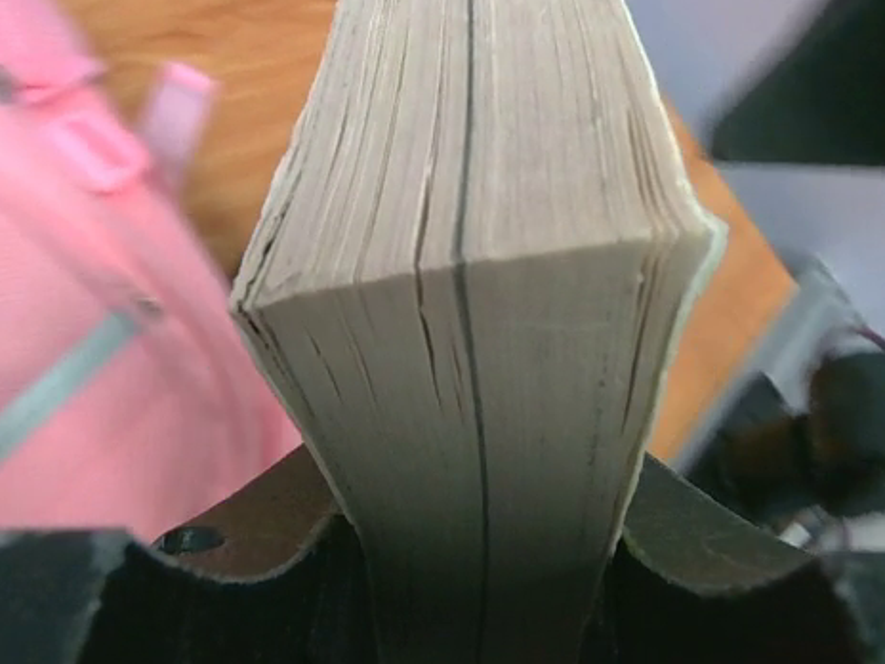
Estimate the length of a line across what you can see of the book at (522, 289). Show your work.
True size ≈ 3.7 cm
Endpoints: (263, 207), (676, 338)
Apparent size = √((676 - 263)² + (338 - 207)²) = 433 px
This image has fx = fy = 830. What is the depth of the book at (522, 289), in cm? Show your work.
Depth = focal length × true size / apparent size = 830 × 3.7 / 433 = 7.1 cm
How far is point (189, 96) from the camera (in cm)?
41.7
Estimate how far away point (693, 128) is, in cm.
77.8
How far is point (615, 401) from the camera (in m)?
0.071
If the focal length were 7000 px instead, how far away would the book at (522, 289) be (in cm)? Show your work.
Depth = focal length × true size / apparent size = 7000 × 3.7 / 433 = 59.8 cm
